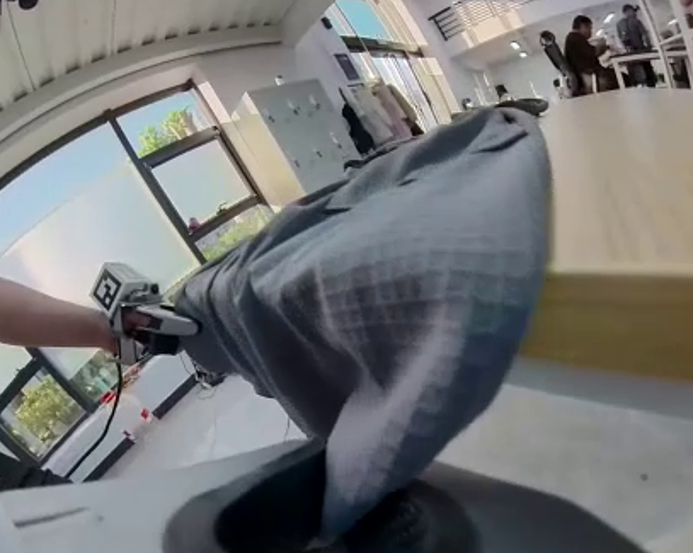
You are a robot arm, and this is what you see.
Compared with pixel (148,288), pixel (103,245) is farther from the lens by 1.37 m.
Between pixel (227,135) and pixel (154,162), the lens is nearest to pixel (154,162).
Measured from the camera, pixel (116,438) is 1.35 m away.
The extra depth of pixel (254,123) over pixel (160,407) is 0.45 m.
